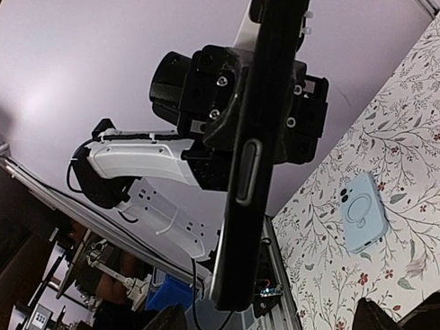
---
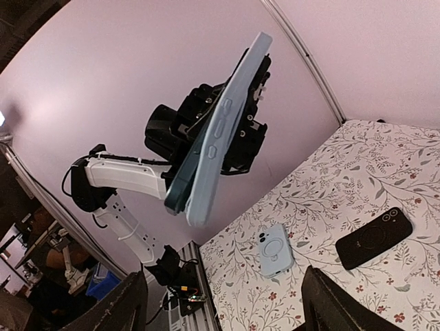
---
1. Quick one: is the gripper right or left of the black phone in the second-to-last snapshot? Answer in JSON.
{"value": "left"}
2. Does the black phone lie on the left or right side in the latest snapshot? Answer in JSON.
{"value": "right"}
